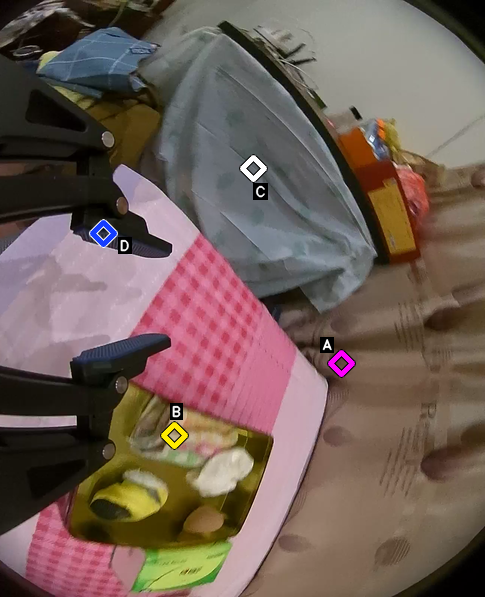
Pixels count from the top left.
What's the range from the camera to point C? 0.601 m
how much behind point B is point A 0.318 m
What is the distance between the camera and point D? 0.070 m
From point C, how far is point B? 0.668 m
